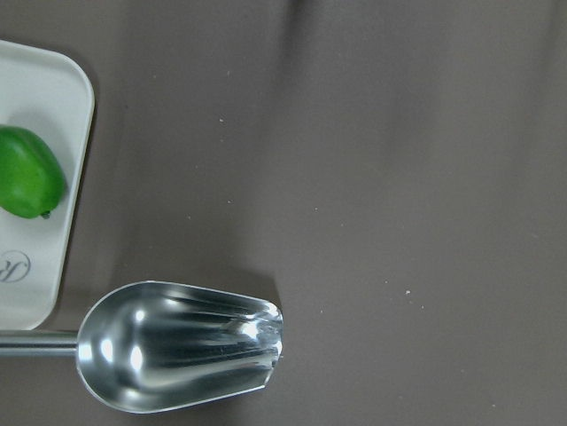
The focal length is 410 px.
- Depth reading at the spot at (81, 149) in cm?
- About 31.3 cm from the camera.
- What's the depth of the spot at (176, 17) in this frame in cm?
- Roughly 31.4 cm from the viewpoint.
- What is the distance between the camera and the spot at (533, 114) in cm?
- Looks like 31.7 cm.
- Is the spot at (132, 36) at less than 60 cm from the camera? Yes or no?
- yes
